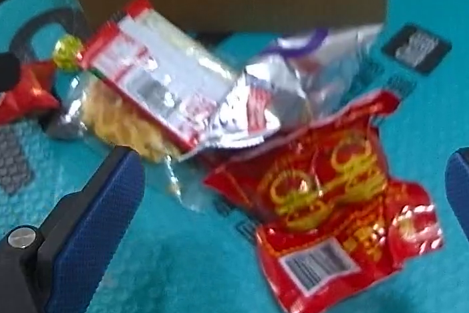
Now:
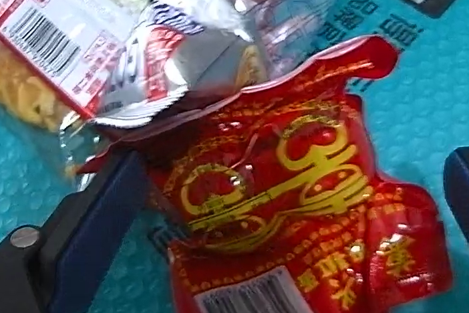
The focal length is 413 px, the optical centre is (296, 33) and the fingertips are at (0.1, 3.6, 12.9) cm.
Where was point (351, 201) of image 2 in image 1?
[374, 191]
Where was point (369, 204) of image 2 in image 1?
[385, 195]
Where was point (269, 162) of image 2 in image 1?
[325, 168]
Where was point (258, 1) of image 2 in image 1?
[308, 72]
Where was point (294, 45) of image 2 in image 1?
[331, 100]
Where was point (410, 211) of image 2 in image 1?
[412, 199]
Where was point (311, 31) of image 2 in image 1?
[342, 90]
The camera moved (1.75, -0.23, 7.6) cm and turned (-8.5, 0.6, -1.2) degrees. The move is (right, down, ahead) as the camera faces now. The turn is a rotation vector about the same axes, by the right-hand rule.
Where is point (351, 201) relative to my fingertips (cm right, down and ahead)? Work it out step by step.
In image 1: (374, 191)
Lens distortion: large, but it mostly cancels out here
With the camera's turn undone = (374, 191) rotated by (8.5, -0.6, 1.2) degrees = (364, 125)
Shift in y = 125 − 201 = -76 px
Pixels from centre = 125 − 33 = 92 px
Depth = (focal length × move down − pixels from centre × move ahead) / shift = (413 × (-0.23) − 92 × 7.6) / (-76) = (-94.99 − 699.2) / (-76) = -794.19 / (-76) = 10.4 cm
Right of the camera ≈ 1.5 cm
Down from the camera ≈ 4.5 cm
Offset = (right, down, depth) − fingertips = (1.5, 4.5, 10.4) − (0.1, 3.6, 12.9) = (1.4, 0.9, -2.5) cm
Would the fingertips close on that exact spot? maybe
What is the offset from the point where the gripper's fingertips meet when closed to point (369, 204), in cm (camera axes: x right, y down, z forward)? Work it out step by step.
In image 1: (385, 195)
Lens distortion: large, but it mostly cancels out here
With the camera's turn undone = (385, 195) rotated by (8.5, -0.6, 1.2) degrees = (374, 129)
Shift in y = 129 − 204 = -75 px
Pixels from centre = 129 − 33 = 96 px
Depth = (focal length × move down − pixels from centre × move ahead) / shift = (413 × (-0.23) − 96 × 7.6) / (-75) = (-94.99 − 729.6) / (-75) = -824.59 / (-75) = 11.0 cm
Right of the camera ≈ 2.1 cm
Down from the camera ≈ 4.9 cm
Offset = (right, down, depth) − fingertips = (2.1, 4.9, 11.0) − (0.1, 3.6, 12.9) = (2.0, 1.3, -1.9) cm
Would the fingertips close on that exact spot? yes
